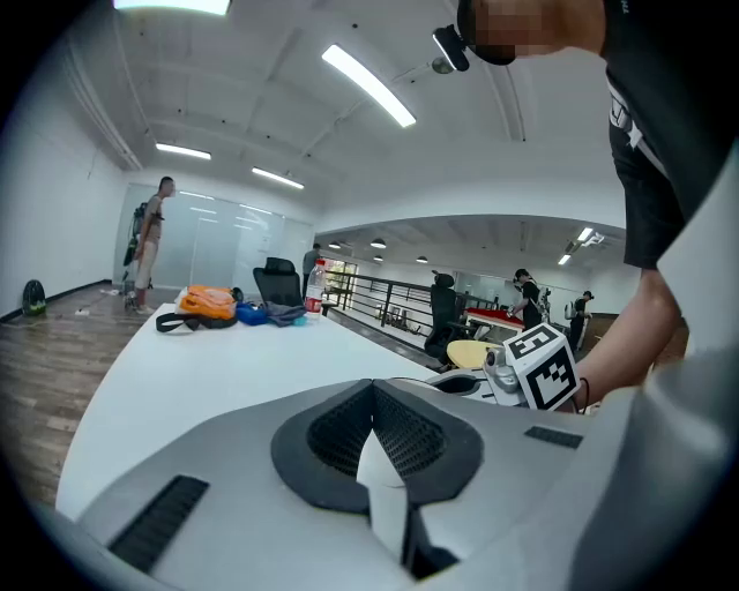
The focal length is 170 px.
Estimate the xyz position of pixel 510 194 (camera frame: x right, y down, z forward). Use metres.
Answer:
(1.954, -1.416, 1.873)

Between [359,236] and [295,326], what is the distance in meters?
5.199

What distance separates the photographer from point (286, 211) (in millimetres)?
4574

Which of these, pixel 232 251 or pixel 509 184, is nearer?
pixel 509 184

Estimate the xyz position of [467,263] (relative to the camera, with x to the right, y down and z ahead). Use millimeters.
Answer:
(2915, -955, 4942)

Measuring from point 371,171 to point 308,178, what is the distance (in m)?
1.986

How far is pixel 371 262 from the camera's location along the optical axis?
5.628 m

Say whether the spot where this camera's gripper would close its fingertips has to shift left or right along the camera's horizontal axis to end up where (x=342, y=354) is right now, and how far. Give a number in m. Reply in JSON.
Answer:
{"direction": "left", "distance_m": 0.084}

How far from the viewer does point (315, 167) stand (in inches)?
153.77

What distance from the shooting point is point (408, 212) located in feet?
10.092

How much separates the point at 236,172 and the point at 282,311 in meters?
5.472

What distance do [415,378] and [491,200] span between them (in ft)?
9.322

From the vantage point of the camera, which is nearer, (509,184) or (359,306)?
(509,184)

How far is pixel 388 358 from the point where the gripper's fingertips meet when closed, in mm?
367

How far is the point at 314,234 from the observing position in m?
5.305

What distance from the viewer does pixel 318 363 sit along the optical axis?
365mm

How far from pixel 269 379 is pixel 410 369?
0.316m

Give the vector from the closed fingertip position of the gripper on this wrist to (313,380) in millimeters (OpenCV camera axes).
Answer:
(-119, 109, 191)

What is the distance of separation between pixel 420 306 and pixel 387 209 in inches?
84.48

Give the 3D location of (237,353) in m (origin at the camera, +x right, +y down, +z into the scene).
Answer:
(-0.287, 0.126, 0.307)

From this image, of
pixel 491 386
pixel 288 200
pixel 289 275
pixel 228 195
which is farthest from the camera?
pixel 288 200

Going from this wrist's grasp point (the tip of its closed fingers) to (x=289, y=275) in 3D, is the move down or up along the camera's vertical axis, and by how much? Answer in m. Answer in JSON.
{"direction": "up", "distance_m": 0.263}

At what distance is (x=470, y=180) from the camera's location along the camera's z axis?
226.2 centimetres

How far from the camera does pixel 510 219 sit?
203.0cm

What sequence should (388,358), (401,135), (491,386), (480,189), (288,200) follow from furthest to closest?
(288,200), (401,135), (480,189), (388,358), (491,386)

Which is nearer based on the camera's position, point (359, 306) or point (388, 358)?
point (388, 358)

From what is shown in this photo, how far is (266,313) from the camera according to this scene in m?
0.506
